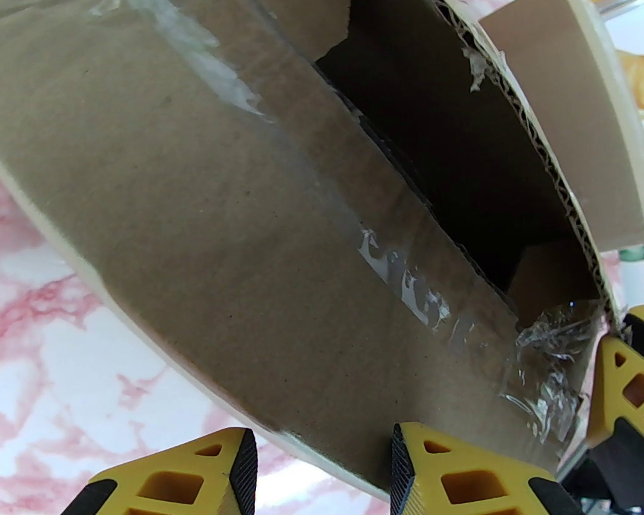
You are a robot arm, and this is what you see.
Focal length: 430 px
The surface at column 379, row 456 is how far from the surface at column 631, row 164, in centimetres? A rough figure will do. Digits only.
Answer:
30
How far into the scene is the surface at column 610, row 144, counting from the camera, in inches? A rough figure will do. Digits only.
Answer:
10
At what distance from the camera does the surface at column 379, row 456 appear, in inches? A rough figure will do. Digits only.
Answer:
4
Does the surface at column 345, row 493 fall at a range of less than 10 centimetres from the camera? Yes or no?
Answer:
No
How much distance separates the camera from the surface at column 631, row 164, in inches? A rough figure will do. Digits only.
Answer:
10
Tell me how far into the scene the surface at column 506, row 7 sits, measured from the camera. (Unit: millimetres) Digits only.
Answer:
298
